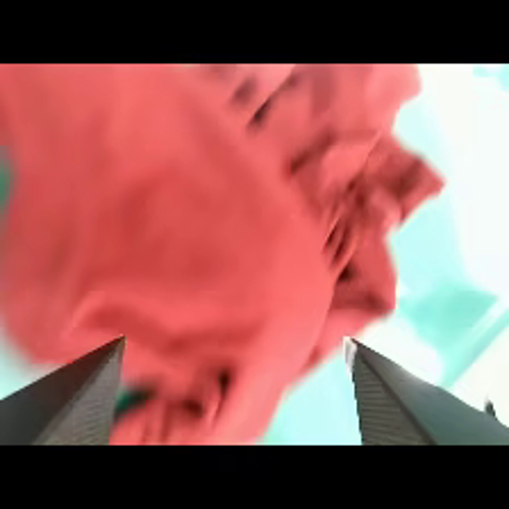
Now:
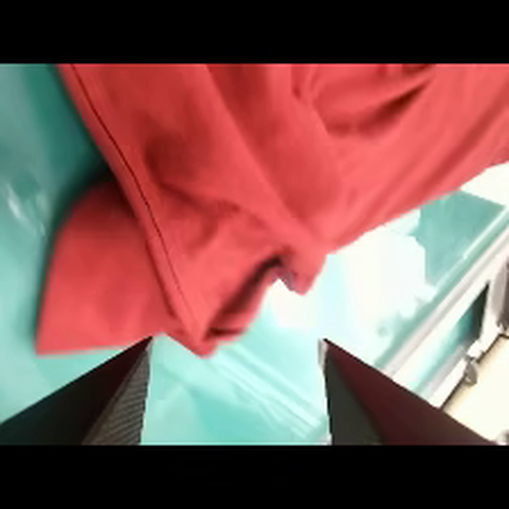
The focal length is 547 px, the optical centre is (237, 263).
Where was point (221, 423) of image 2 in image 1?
out of view
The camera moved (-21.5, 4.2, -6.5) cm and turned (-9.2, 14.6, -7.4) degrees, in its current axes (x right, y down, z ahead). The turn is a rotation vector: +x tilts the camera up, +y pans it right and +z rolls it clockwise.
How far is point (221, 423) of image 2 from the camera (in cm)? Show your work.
In image 1: out of view, so can't triangulate
Estimated depth ≈ 36.7 cm
